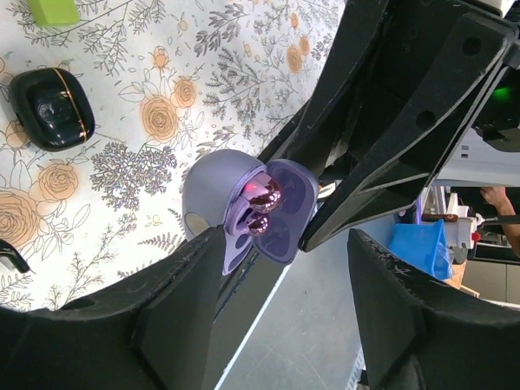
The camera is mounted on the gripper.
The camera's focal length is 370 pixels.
<question>the glossy black charging case how wide
A) 23 millimetres
B) 43 millimetres
C) 13 millimetres
D) 79 millimetres</question>
<answer>B)</answer>
<question>depth of the glossy black charging case
A) 40 millimetres
B) 73 millimetres
C) 239 millimetres
D) 132 millimetres</question>
<answer>C)</answer>
